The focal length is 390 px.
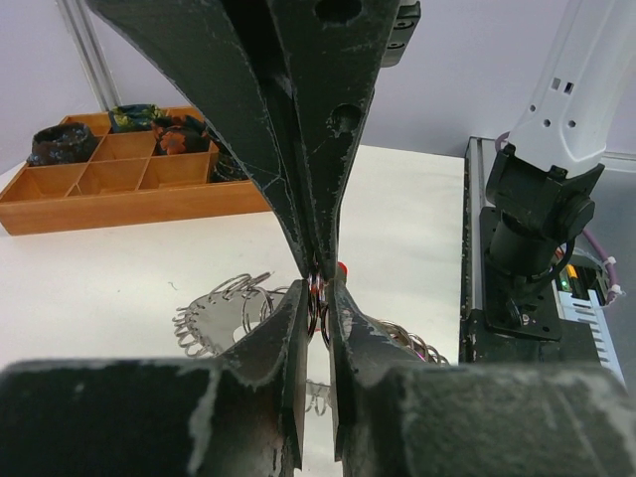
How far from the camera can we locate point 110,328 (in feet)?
1.27

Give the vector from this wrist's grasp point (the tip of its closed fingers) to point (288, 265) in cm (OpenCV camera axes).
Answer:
(-3.9, 1.3, 30.3)

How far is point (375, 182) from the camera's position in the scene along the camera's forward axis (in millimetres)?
579

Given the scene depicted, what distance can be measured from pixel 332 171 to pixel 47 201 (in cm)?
49.8

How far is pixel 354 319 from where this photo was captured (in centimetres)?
10.3

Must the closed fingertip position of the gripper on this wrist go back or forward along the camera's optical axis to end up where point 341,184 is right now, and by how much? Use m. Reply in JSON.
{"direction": "back", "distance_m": 0.037}

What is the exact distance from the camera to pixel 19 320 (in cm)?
39.6

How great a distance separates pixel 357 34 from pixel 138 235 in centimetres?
49.2

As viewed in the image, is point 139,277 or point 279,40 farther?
point 139,277

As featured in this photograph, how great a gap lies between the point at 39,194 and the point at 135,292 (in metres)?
0.26

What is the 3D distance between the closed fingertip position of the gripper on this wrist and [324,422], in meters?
0.21

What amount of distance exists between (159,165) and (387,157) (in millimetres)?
348

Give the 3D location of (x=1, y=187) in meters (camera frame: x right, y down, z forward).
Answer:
(-0.486, -0.076, 0.578)

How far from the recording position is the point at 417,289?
0.42 m

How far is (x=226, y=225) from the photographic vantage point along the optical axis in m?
0.51

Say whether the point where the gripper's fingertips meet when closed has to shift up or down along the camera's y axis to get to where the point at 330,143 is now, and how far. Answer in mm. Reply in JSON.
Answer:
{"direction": "up", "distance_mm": 43}

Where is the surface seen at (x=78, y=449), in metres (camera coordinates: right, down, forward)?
(-0.019, 0.016, 0.029)

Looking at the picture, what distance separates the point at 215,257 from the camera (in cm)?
46.2

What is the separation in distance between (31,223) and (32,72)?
13.35 inches

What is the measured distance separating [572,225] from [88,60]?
2.822 ft

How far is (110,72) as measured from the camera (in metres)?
0.77

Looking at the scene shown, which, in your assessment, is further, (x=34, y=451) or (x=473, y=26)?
(x=473, y=26)

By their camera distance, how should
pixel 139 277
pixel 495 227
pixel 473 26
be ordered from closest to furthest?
pixel 139 277 < pixel 495 227 < pixel 473 26

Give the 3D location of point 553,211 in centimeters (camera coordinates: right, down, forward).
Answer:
(19.7, -2.3, 33.1)

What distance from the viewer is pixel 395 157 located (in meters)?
0.63

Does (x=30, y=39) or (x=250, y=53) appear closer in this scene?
(x=250, y=53)

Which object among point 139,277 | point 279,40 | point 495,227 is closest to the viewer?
point 279,40
